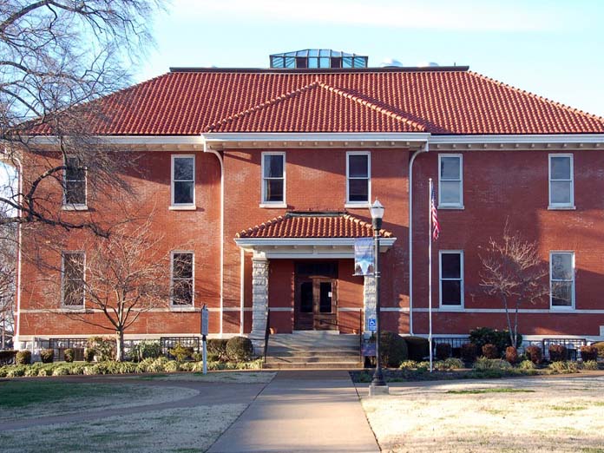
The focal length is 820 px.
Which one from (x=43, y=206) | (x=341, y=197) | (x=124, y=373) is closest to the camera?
(x=43, y=206)

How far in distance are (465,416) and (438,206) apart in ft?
57.1

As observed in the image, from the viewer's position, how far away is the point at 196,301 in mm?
31170

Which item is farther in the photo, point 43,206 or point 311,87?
point 311,87

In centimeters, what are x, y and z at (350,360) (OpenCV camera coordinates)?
(158, 440, 2682)

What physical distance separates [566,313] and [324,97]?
1254cm

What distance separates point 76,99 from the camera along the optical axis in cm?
1918

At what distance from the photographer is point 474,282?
101ft

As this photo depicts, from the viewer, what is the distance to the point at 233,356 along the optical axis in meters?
27.5

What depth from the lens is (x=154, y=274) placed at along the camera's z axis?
1172 inches

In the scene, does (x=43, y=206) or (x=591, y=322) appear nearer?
(x=43, y=206)

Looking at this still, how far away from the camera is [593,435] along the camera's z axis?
1239 cm

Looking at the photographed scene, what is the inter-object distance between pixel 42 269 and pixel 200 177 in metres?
10.9

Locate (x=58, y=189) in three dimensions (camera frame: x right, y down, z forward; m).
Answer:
(-7.91, -1.20, 26.78)

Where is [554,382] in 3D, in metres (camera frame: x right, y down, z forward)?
(6.66, 4.11, 21.47)

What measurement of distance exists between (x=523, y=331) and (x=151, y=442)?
21006 millimetres

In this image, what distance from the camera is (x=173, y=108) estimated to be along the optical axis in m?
33.4

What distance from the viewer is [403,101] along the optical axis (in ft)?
112

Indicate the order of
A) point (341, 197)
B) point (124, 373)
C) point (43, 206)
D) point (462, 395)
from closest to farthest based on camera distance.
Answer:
point (462, 395)
point (43, 206)
point (124, 373)
point (341, 197)

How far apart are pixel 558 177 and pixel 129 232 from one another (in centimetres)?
1643

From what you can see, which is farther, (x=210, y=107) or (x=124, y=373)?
(x=210, y=107)

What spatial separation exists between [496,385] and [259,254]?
35.3 feet

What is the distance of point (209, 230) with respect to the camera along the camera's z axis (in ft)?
103
